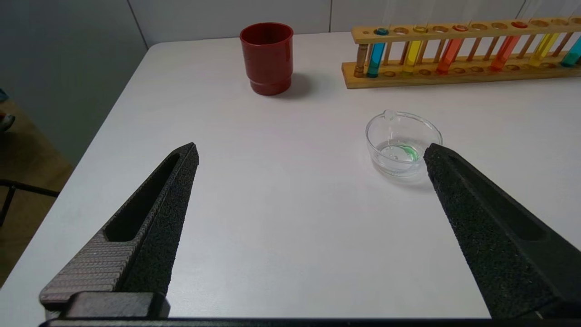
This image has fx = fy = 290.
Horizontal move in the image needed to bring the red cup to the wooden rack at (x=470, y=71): right.
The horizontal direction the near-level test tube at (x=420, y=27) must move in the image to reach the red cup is left.
